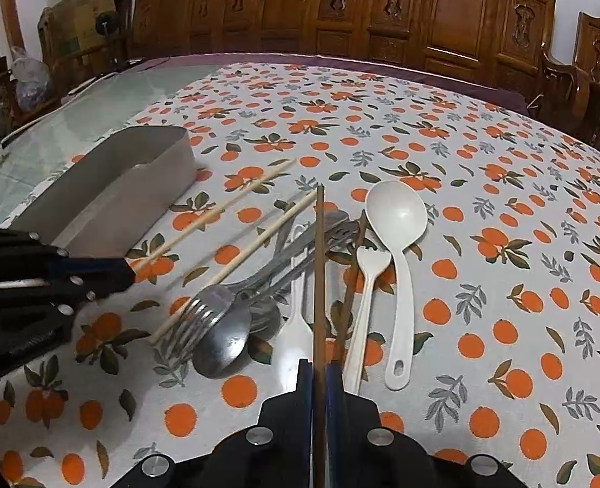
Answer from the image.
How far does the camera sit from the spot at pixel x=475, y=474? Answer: It's roughly 5.3 cm from the lens.
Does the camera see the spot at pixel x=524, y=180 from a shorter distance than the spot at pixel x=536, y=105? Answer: yes
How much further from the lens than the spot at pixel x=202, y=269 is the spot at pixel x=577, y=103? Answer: By about 21.9 cm.
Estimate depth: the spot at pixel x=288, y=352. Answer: 18.5 cm or so.
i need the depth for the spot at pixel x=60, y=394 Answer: I'd estimate 17.5 cm.
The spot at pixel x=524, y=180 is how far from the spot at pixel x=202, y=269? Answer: It comes to 37.4 cm.
